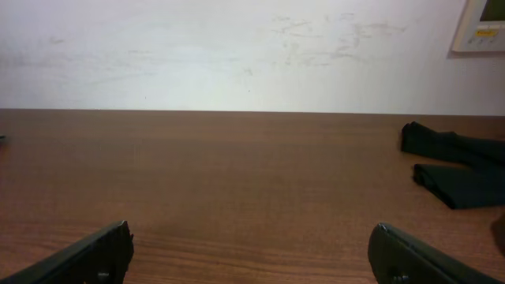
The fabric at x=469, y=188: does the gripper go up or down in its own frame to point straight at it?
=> Down.
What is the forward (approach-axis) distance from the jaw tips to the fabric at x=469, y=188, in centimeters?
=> 22.6 centimeters.
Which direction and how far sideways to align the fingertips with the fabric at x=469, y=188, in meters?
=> 0.305 meters to the right.
